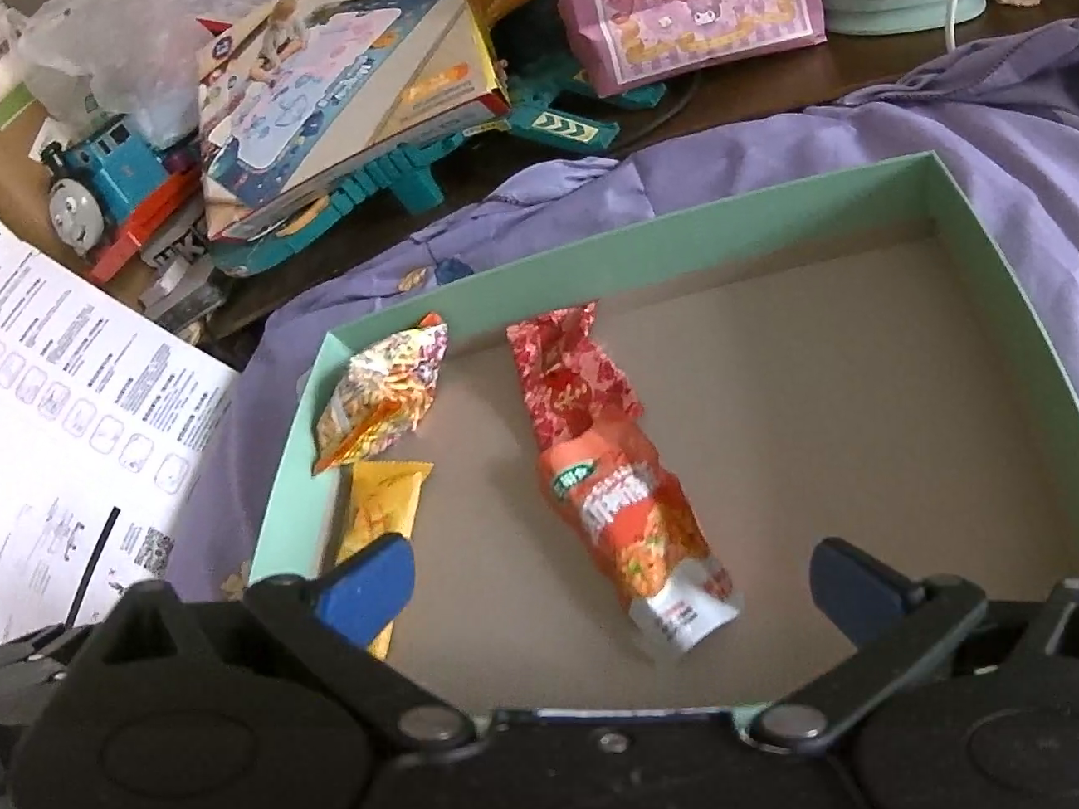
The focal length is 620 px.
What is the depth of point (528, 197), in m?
0.442
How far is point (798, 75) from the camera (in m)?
0.442
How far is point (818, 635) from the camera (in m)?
0.214
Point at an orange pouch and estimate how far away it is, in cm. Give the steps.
Position in the image: (645, 533)
Edges: (596, 564), (688, 503)
Span in the image = sqrt((688 - 596)^2 + (564 - 503)^2) = 110 px
Real span ≈ 4.8 cm
Depth = focal length * real span / span in the image = 620 * 4.8 / 110 = 27.1 cm
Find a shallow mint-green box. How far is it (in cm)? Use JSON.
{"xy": [1027, 309], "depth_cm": 19.8}
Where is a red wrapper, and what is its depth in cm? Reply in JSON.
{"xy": [566, 376], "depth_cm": 32.3}
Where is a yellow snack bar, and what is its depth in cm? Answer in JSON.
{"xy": [379, 509], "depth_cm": 31.6}
